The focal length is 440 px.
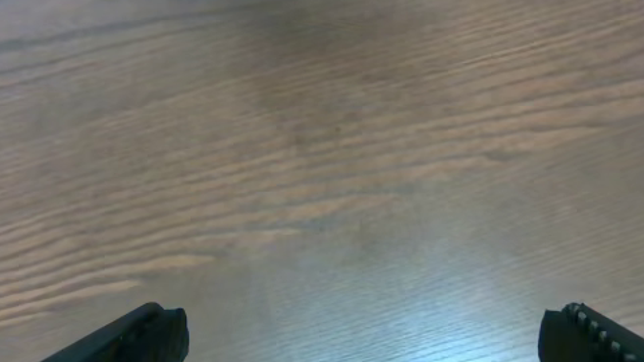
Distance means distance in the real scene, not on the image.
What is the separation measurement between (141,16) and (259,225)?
0.688 ft

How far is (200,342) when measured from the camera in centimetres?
36.3

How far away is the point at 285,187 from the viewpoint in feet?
1.208

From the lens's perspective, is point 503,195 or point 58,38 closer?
point 503,195

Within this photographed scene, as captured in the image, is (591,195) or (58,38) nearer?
(591,195)

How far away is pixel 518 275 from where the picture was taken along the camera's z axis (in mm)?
346

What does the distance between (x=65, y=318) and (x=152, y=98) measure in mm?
192

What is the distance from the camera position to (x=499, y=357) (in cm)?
34.2

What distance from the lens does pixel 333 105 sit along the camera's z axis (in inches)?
14.62

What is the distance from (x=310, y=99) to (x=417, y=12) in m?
0.122

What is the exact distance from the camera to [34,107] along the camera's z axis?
0.392 meters

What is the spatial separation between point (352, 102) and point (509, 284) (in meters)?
0.200

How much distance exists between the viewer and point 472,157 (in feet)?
1.173

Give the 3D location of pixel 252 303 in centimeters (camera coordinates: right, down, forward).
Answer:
(-5.5, 10.0, 36.2)

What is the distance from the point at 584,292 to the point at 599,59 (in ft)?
0.661

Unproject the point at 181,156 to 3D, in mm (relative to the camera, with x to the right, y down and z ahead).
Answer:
(-116, -21, 378)

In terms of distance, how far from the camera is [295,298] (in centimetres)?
36.0

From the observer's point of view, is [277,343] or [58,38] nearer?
[277,343]

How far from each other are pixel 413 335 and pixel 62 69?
1.222 ft

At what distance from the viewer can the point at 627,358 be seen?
6.6 cm

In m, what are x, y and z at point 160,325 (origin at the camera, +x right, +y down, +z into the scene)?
(-0.033, 0.030, 0.095)
